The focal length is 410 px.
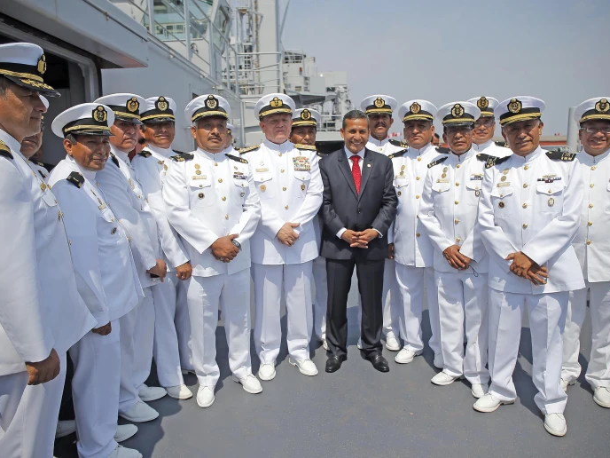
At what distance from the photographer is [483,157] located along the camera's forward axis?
310 centimetres

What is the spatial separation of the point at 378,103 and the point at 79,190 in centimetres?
282

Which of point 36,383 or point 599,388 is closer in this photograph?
point 36,383

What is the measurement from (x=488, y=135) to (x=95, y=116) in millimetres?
3468

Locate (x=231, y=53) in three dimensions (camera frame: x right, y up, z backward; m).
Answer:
(-3.88, 9.31, -21.89)

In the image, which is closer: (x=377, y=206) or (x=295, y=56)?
(x=377, y=206)

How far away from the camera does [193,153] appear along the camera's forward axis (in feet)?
10.7

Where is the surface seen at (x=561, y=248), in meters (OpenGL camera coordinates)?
(1.59, -0.12, -2.54)

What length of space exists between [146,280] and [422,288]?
2.24m

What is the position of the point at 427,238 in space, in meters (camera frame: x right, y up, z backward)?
(1.01, -0.08, -3.39)

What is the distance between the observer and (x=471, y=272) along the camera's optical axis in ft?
10.1

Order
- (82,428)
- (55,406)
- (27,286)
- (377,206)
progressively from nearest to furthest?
(27,286)
(55,406)
(82,428)
(377,206)

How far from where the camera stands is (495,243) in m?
2.71

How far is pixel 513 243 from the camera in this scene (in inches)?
106

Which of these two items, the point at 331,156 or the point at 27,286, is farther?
the point at 331,156

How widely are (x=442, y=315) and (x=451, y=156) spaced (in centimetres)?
126

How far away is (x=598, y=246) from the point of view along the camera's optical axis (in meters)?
2.85

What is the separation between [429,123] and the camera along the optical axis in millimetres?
3672

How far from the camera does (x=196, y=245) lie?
2.91 m

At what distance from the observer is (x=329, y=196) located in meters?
3.48

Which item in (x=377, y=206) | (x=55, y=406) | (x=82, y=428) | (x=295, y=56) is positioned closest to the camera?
(x=55, y=406)

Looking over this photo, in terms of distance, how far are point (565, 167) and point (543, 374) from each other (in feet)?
4.36

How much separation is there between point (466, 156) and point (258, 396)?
7.94 feet
